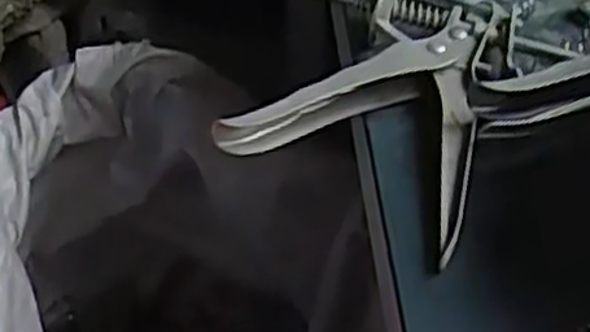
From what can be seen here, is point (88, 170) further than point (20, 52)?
No

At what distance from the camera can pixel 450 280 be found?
0.356m

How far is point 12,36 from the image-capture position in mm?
1039

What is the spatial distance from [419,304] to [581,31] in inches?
7.76

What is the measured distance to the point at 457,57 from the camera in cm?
42.0

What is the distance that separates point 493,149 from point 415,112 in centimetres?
4.3

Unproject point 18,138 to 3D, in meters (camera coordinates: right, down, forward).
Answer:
(-0.204, -0.021, 0.676)

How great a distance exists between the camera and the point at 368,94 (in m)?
0.413

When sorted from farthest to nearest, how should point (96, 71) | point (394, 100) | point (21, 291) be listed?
point (96, 71) > point (21, 291) > point (394, 100)

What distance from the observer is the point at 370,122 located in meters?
0.422

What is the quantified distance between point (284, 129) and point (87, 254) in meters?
0.444

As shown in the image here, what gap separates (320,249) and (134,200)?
0.168 meters

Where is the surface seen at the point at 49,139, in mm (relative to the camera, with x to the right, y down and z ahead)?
(-185, -20, 689)

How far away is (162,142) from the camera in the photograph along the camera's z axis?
0.697m

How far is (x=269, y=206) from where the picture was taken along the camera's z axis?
2.223ft

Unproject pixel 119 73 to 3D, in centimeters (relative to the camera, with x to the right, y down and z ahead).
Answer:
(-13.3, -7.0, 69.6)

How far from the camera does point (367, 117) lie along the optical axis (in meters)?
0.421

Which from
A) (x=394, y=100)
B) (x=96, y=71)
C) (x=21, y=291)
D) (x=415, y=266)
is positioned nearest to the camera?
(x=415, y=266)

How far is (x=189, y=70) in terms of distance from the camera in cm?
69.6

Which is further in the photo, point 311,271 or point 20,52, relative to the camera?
point 20,52

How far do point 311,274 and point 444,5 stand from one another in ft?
1.021

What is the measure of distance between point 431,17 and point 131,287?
48.3cm

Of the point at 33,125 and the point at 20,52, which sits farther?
the point at 20,52
